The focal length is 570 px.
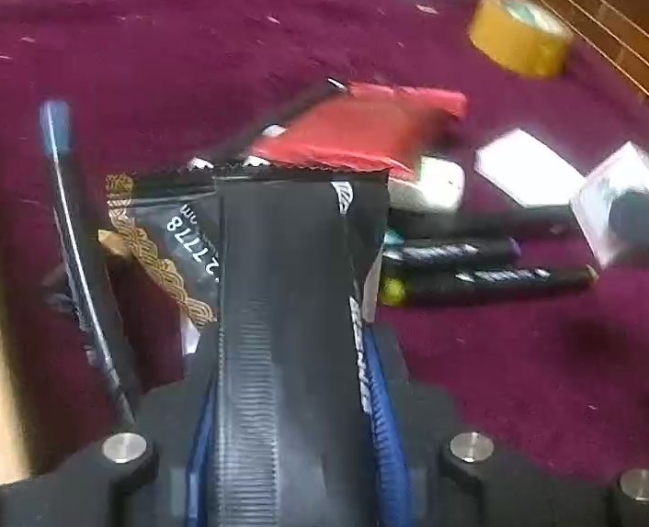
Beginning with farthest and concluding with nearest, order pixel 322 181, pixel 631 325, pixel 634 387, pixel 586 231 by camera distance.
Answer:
pixel 631 325 > pixel 634 387 > pixel 586 231 > pixel 322 181

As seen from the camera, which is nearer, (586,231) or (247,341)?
(247,341)

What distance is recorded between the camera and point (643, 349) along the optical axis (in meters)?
0.31

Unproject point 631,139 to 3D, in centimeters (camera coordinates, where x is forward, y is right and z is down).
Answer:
(51.0, 31.7, -11.8)

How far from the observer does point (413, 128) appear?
301 mm

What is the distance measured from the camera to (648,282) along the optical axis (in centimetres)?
35.7

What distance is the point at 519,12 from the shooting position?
0.55 meters

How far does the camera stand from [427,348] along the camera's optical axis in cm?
27.3

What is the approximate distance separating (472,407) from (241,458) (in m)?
0.20

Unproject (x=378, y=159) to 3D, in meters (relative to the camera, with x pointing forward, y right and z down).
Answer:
(0.269, 0.026, -0.050)

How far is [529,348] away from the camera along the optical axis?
0.29 meters

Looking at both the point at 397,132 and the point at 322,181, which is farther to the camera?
the point at 397,132

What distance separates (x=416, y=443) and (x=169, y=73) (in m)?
0.35

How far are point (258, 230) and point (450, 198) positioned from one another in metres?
0.22

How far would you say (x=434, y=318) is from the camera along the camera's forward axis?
28.6 centimetres

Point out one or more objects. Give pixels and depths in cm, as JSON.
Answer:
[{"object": "red cloth table", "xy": [620, 398], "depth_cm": 27.9}]

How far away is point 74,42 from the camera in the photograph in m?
0.37

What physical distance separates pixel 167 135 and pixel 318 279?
25.3 cm
